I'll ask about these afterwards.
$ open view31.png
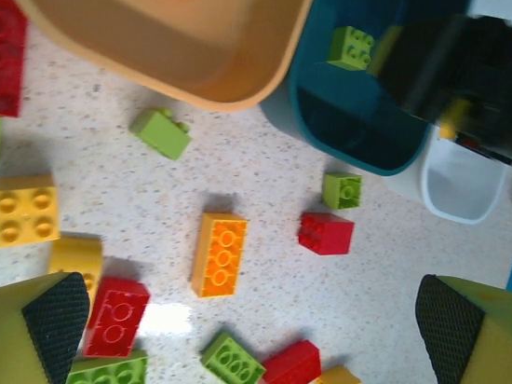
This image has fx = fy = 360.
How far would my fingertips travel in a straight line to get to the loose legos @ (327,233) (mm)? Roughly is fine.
The fingertips are 246 millimetres from the loose legos @ (327,233).

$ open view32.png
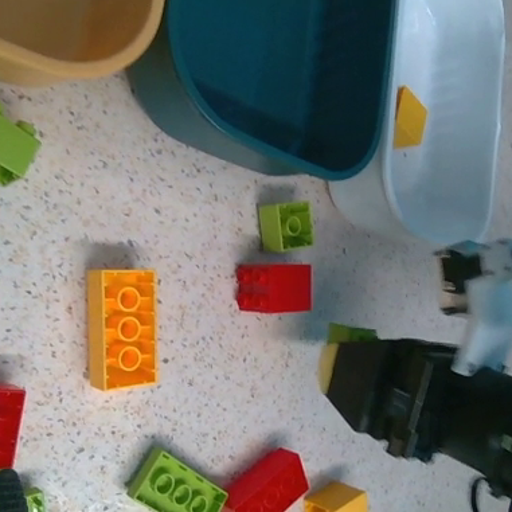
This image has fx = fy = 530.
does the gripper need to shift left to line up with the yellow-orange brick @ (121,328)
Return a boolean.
true

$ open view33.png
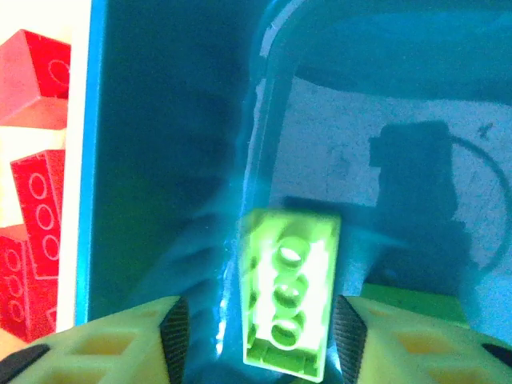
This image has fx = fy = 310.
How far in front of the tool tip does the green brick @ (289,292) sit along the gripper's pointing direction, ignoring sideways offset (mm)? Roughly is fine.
Around 20 millimetres forward.

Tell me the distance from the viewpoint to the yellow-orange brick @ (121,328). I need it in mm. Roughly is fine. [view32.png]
The yellow-orange brick @ (121,328) sits about 283 millimetres away.

